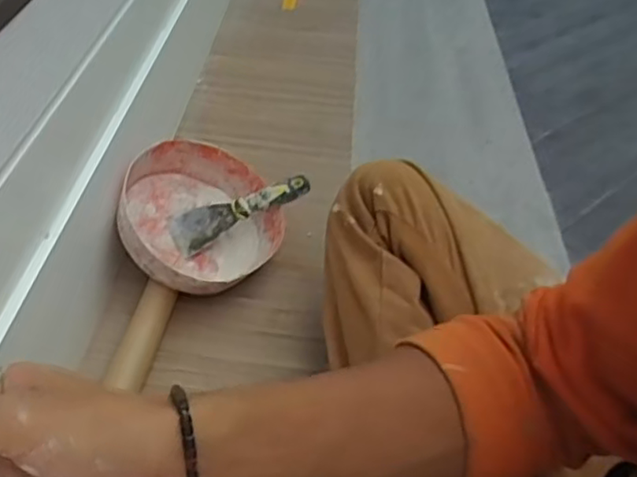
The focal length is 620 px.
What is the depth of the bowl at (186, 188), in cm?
80.6
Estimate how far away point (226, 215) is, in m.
0.797
